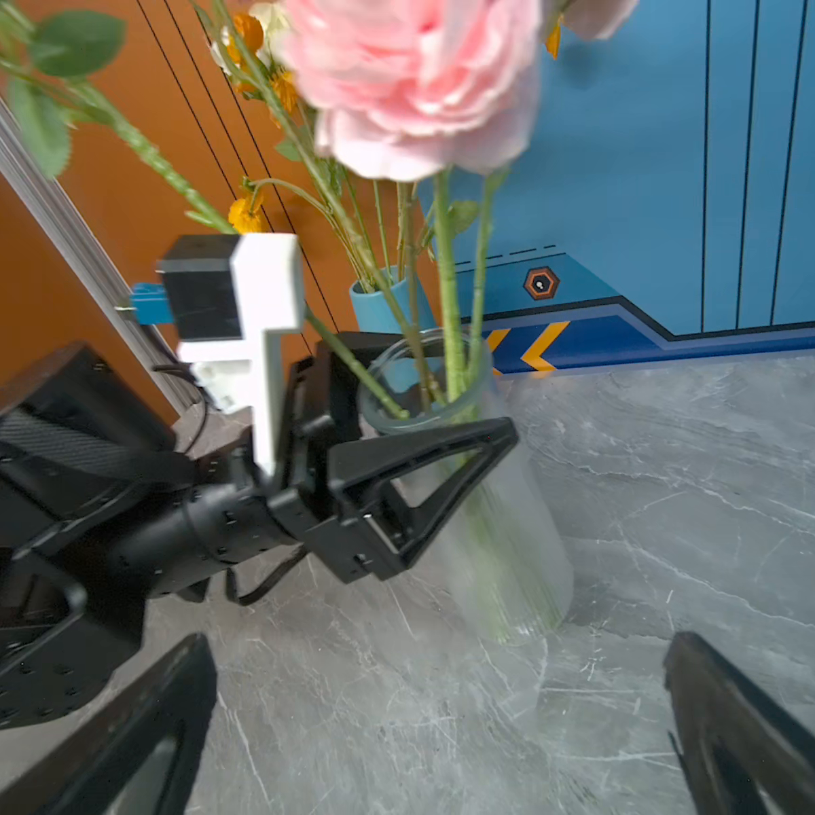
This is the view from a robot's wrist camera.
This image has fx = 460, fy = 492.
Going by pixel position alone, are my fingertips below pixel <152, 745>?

Nope.

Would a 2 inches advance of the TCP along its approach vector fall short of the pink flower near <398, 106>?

Yep.

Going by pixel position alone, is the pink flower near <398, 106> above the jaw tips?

Yep.

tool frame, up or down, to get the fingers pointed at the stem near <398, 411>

down

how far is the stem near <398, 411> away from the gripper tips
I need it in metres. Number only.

0.137

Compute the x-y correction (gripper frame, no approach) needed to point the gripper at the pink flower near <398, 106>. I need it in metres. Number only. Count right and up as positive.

-0.008, 0.096

